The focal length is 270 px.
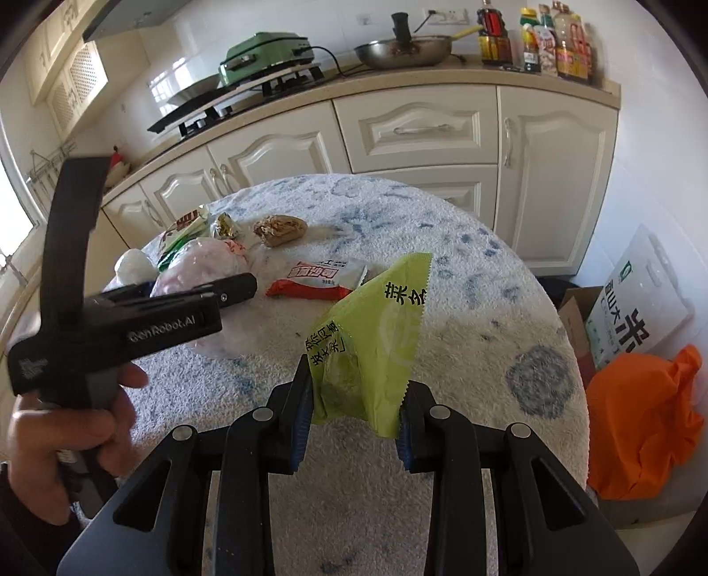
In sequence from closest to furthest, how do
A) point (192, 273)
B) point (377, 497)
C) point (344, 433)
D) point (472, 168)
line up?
point (377, 497), point (344, 433), point (192, 273), point (472, 168)

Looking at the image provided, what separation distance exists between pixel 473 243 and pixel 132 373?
216mm

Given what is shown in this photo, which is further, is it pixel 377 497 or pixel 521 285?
pixel 521 285

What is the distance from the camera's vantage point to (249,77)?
0.584 metres

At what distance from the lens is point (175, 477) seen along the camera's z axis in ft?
0.149

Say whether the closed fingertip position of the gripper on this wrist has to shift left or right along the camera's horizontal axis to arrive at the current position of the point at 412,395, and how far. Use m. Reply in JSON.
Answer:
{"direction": "right", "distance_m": 0.021}

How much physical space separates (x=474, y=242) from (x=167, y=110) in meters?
1.690

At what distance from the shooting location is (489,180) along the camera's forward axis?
24.76 inches

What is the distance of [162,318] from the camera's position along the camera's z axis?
0.109 m

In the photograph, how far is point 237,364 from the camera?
157mm

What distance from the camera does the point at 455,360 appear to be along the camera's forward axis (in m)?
0.125

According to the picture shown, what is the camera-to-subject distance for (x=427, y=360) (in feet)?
0.426

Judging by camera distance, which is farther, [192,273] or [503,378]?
[192,273]

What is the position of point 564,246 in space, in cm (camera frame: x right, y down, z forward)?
(76.6, -15.6, 72.8)

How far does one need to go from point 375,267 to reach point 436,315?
0.183ft

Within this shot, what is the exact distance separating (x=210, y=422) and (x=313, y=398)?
0.279 ft

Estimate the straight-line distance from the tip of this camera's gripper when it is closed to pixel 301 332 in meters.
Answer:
0.046

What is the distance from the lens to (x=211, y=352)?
0.546 feet

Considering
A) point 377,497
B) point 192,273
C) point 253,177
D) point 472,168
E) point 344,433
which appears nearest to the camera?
point 377,497

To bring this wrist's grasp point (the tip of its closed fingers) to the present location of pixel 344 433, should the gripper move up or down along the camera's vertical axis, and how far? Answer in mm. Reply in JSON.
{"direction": "down", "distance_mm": 31}

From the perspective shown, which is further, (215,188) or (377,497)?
(215,188)

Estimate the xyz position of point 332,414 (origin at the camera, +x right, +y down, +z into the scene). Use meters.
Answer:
(-0.006, 0.049, 0.100)

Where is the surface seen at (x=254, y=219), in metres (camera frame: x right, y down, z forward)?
(-0.102, -0.078, 0.281)

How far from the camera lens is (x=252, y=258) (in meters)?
0.230

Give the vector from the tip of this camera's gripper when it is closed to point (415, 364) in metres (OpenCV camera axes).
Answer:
(0.033, 0.000, 0.001)

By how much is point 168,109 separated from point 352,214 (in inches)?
62.35

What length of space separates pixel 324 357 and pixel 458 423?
0.054m
